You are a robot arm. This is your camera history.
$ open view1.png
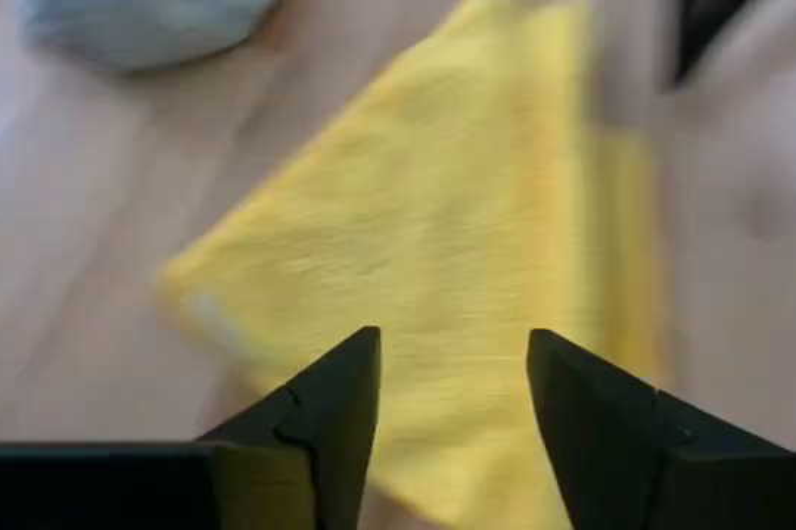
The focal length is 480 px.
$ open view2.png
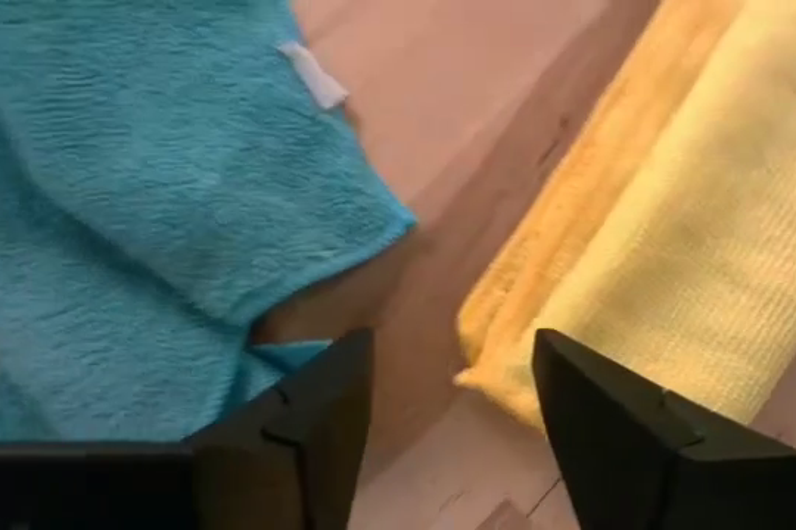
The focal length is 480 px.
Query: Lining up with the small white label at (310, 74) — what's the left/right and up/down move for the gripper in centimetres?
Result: 4.7 cm left; 6.2 cm up
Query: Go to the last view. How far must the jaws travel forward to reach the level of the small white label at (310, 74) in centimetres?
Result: 7.6 cm
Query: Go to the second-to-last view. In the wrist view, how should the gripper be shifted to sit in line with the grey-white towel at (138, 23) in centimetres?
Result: 13.6 cm left; 8.7 cm up
